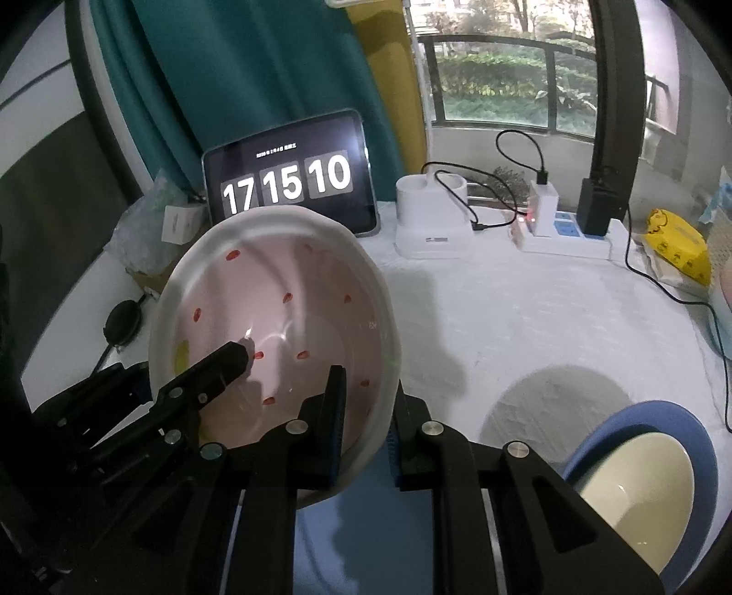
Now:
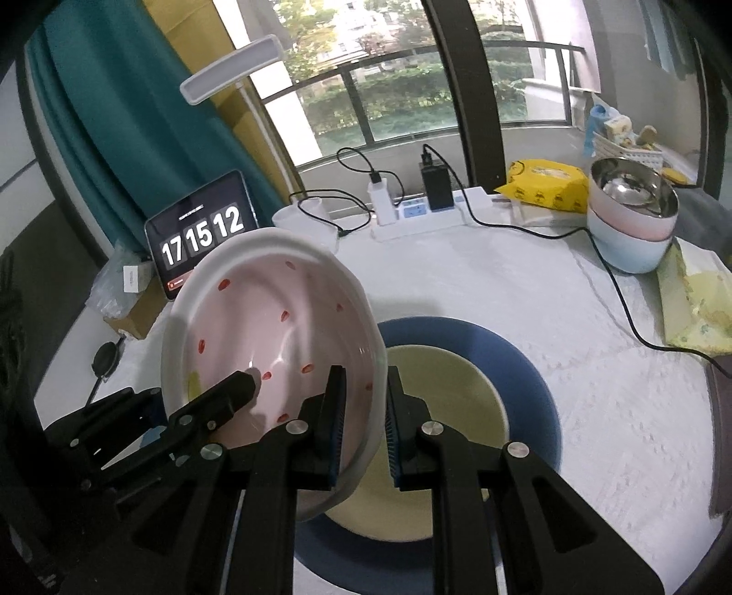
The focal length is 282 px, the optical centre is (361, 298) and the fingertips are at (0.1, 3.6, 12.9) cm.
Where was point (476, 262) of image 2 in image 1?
[627, 311]
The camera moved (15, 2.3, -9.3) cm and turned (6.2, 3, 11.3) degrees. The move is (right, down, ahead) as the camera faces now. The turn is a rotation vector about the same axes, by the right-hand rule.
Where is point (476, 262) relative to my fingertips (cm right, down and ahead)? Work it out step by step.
In image 1: (627, 311)
Lens distortion: too large to triangulate
Estimated depth: about 32.1 cm
Right of the camera: about 14.0 cm
Down from the camera: about -4.4 cm
From the fingertips = (right, down, depth) - fingertips = (14.0, -4.4, 32.1) - (0.1, 3.6, 12.9) = (13.9, -8.0, 19.2) cm
If I closed now, would that point be between the fingertips? no
